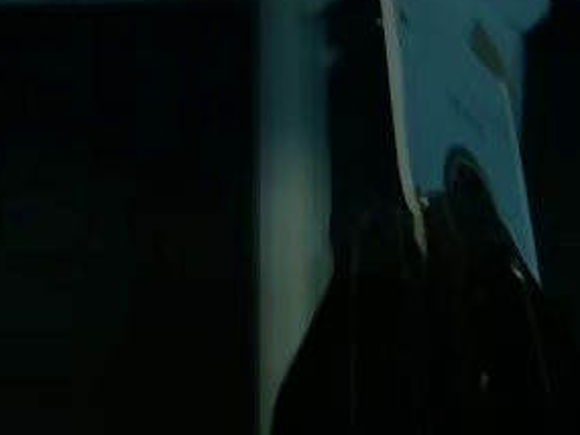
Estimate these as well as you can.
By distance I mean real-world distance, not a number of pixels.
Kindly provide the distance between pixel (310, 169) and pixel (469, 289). 63.0 centimetres.
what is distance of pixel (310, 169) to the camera 70.8 centimetres.
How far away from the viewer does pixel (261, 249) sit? 70.9 centimetres.
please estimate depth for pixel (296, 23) 73.0 centimetres.
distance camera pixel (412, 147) 10.8 centimetres.
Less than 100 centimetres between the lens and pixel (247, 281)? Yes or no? Yes.
